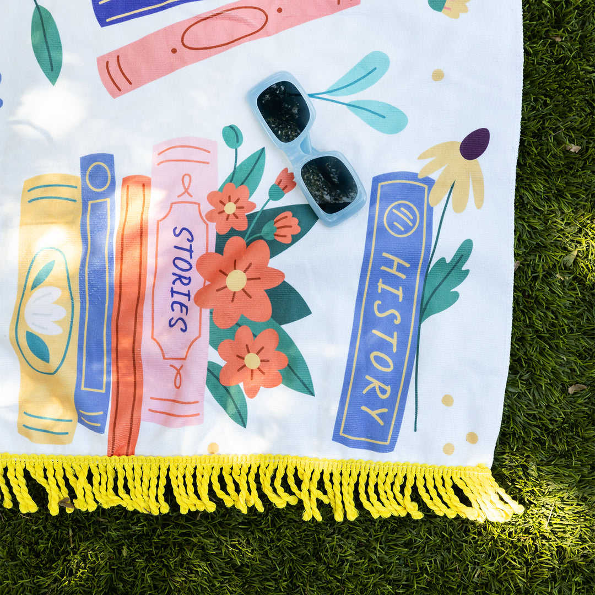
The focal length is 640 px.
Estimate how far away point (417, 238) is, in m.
0.560
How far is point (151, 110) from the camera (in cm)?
56.2
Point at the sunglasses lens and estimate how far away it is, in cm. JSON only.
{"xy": [284, 110], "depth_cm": 55.8}
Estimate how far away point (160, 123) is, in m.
0.562
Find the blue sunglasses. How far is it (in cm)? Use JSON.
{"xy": [304, 158], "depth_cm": 55.6}
